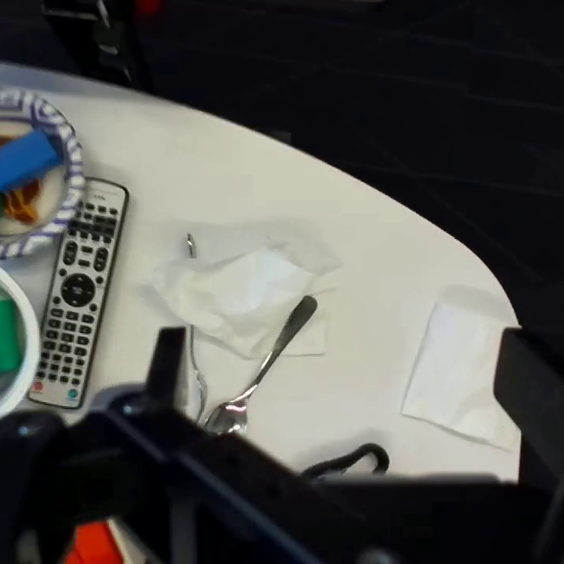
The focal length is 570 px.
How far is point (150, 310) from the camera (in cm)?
53.3
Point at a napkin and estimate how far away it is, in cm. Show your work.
Location: (449, 394)
Edge pixels: (457, 433), (491, 316)
Apparent size = √((491 − 457)² + (433 − 316)²) = 122 px
Actual size ≈ 11.6 cm
Distance = focal length × actual size ÷ apparent size = 570 × 11.6 ÷ 122 = 54.2 cm
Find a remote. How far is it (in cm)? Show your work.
Location: (87, 251)
Edge pixels: (50, 286), (105, 298)
Apparent size = √((105 − 50)² + (298 − 286)²) = 56 px
Actual size ≈ 4.9 cm
Distance = focal length × actual size ÷ apparent size = 570 × 4.9 ÷ 56 = 49.9 cm
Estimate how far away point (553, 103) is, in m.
1.34
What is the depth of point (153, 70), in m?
1.27
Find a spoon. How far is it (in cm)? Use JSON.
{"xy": [225, 420], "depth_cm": 52.5}
